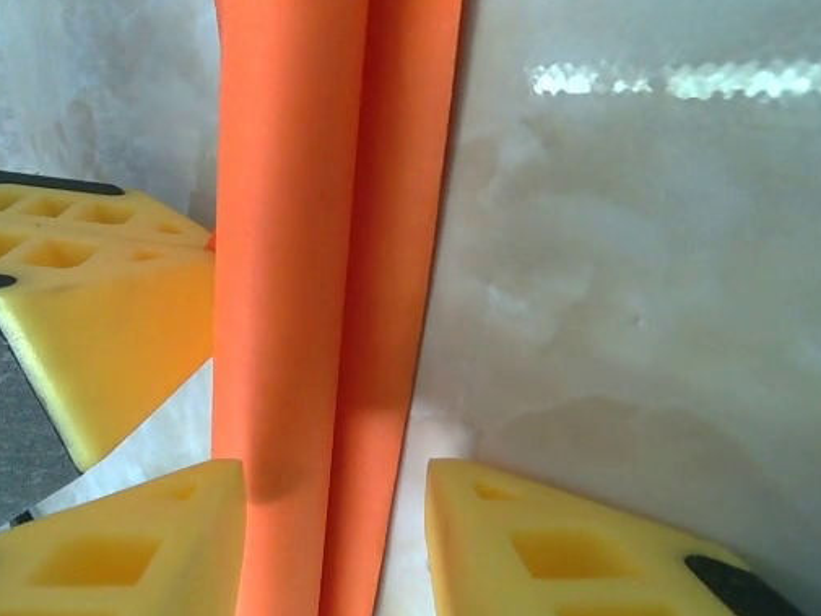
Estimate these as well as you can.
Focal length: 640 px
Give the distance from the end effector fingertips to the thin bright orange paper sheet near <327, 195>. [cm]
=> 4.4 cm
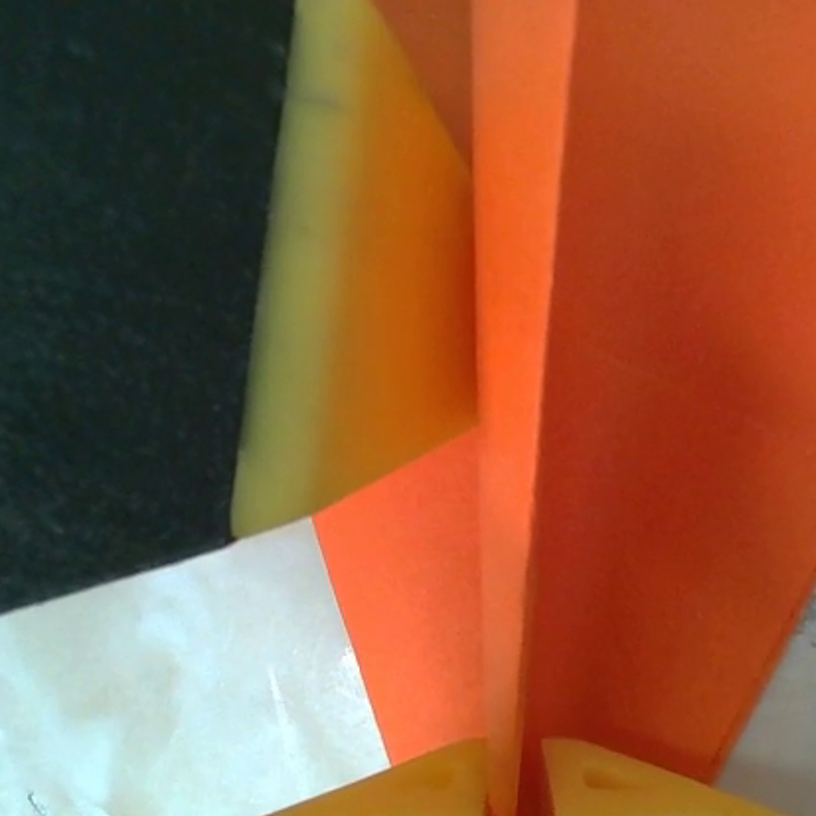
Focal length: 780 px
Give the distance from the end effector fingertips to the thin bright orange paper sheet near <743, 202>. [cm]
=> 7.1 cm
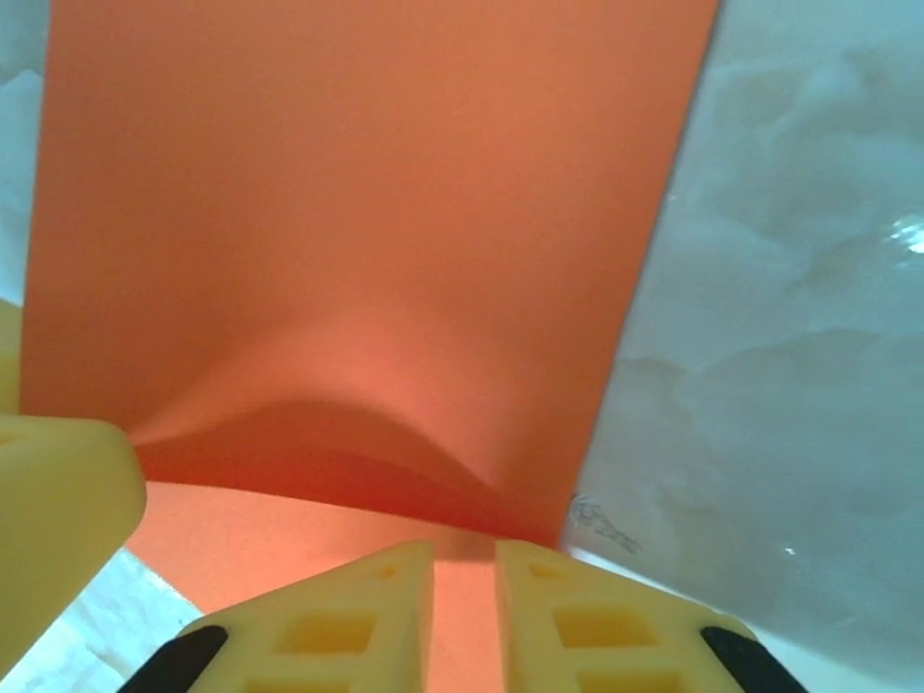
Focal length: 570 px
Give the distance from the end effector fingertips to the orange paper near <341, 231>. [cm]
=> 6.0 cm
